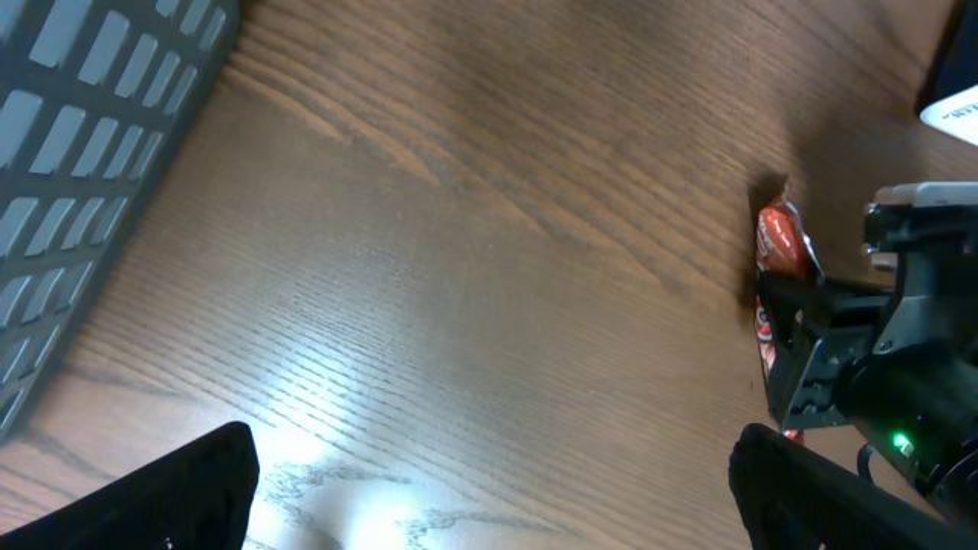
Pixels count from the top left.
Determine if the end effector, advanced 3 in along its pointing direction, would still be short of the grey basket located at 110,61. Yep
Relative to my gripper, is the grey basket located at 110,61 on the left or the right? Left
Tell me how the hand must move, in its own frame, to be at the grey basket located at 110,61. Left by 5.5 in, up by 2.5 in and forward by 5.0 in
